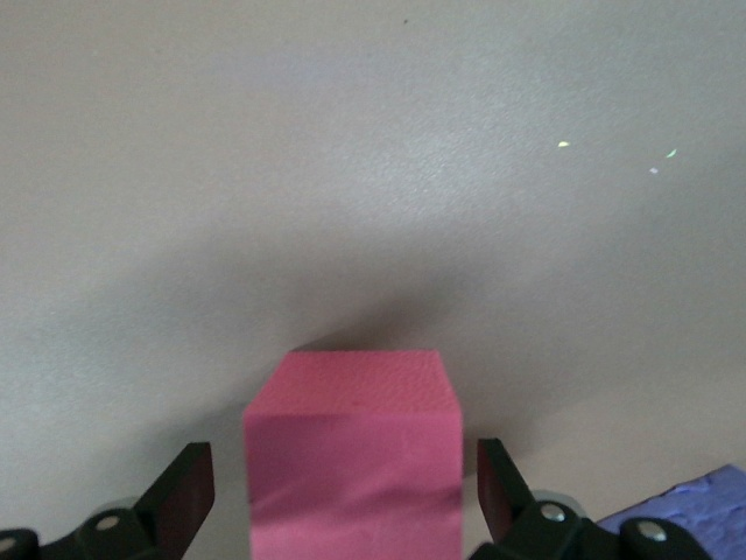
**Question:** How far away is the red block at [352, 461] from the hand's fingertips (metres)? Answer in a sentence.
**Answer:** The red block at [352, 461] is 0.044 meters away.

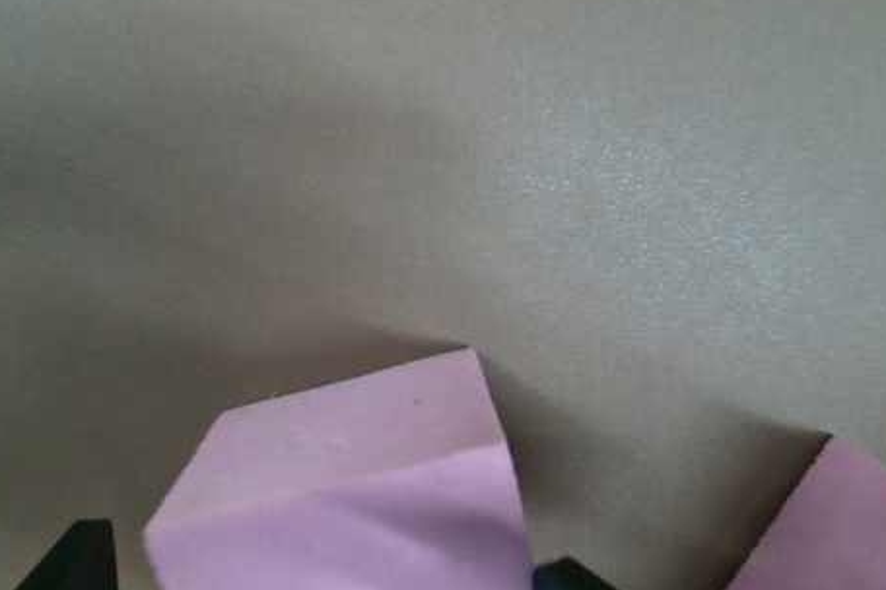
**Question:** How far away is the pink block at [346, 565] from the hand's fingertips (metres)? Answer in a sentence.
**Answer:** The pink block at [346, 565] is 0.045 meters away.

